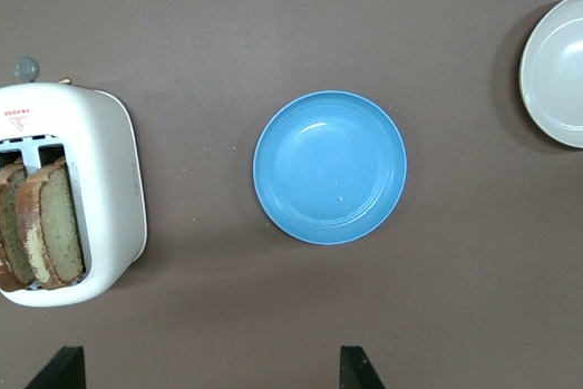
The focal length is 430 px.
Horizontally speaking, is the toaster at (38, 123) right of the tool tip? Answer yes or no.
no

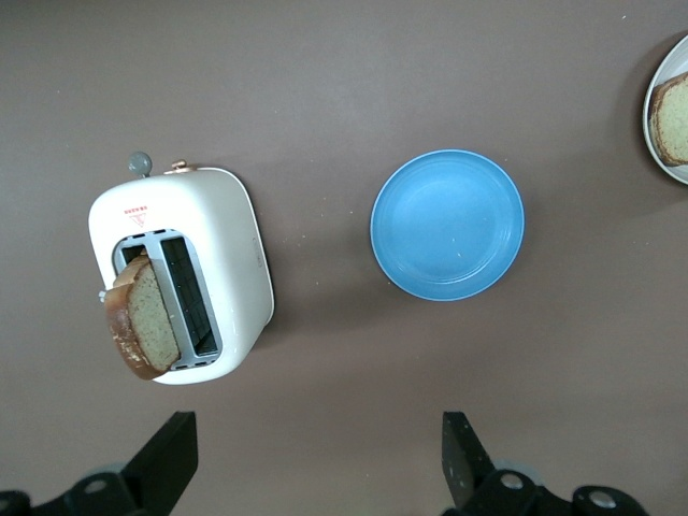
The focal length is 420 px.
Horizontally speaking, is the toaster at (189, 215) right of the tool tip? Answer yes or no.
no

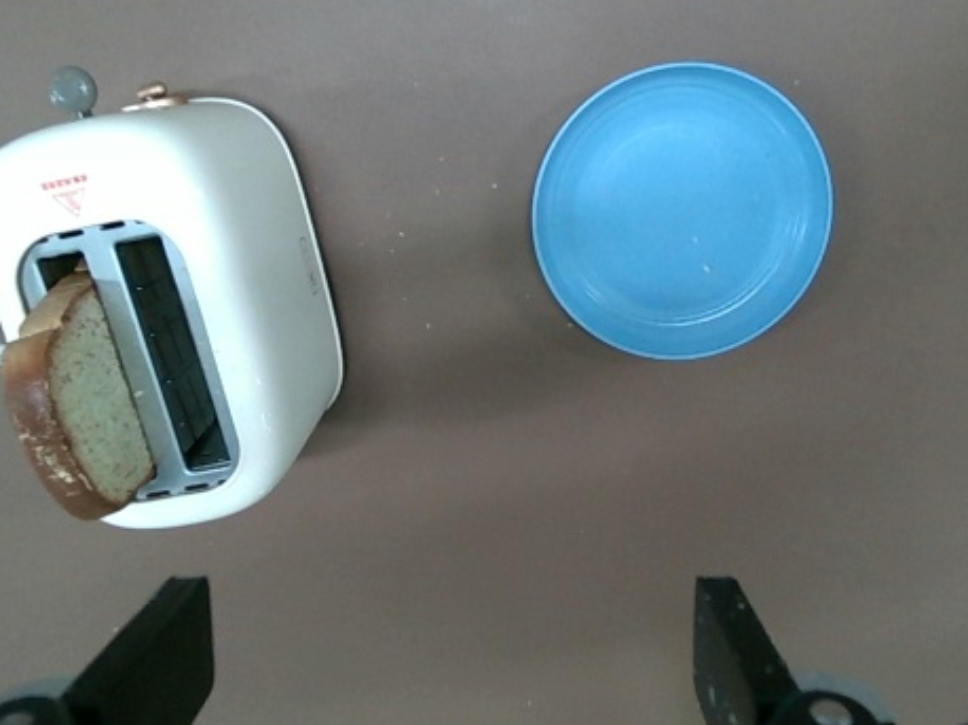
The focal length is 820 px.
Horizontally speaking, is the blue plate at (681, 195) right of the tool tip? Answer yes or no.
yes

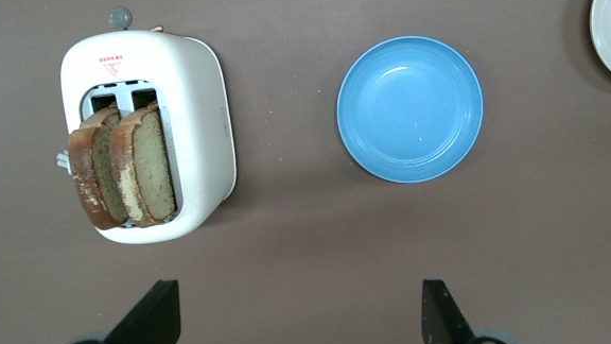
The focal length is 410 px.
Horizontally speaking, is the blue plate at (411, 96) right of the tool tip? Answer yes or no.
yes

